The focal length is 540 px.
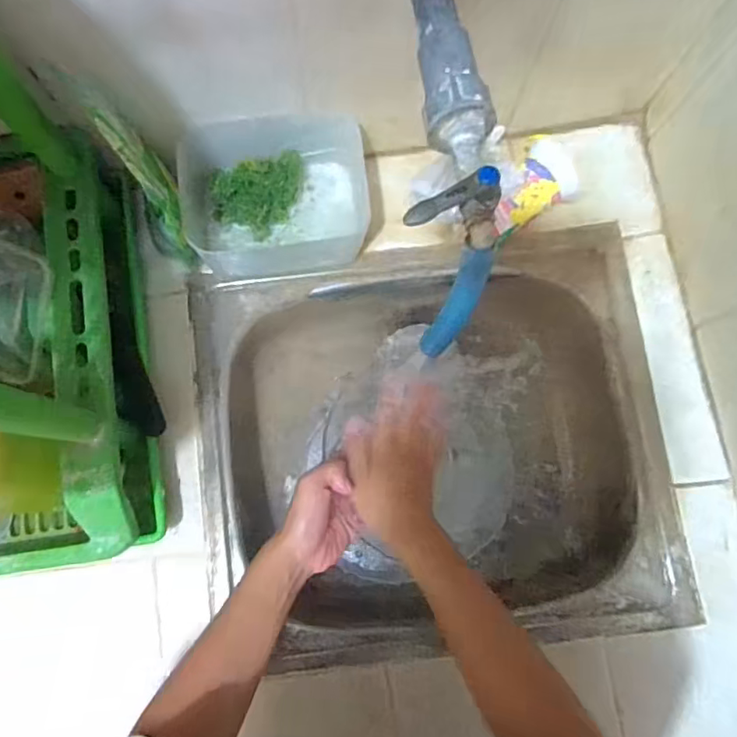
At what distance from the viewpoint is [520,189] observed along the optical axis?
1.667 feet

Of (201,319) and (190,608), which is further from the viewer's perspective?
(201,319)

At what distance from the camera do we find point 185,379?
0.52m

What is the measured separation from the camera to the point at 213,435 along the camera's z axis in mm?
505

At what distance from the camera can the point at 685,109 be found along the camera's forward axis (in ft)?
1.73

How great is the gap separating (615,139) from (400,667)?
21.24 inches

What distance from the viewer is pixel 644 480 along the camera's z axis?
517mm

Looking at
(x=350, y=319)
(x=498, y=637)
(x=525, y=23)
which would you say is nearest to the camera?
(x=498, y=637)

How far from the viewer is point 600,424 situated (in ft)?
1.83

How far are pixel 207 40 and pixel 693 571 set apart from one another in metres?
0.60

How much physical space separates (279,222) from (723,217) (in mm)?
395

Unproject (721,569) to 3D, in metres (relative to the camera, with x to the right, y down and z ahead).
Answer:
(0.317, 0.183, 0.490)

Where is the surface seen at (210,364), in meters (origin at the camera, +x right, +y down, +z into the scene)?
(-0.154, -0.002, 0.518)

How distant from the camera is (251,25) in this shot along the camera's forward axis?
405 millimetres

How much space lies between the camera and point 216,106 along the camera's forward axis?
0.47 m

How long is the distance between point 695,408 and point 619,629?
0.22 m

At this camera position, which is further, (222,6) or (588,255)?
(588,255)

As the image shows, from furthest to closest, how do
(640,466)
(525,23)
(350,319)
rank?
(350,319) > (640,466) > (525,23)

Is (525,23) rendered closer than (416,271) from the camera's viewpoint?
Yes

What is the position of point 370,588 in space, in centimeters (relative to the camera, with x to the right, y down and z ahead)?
(0.1, 23.6, 56.1)

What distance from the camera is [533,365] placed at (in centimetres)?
58.1

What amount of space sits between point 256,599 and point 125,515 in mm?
126

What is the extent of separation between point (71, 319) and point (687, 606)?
584 mm
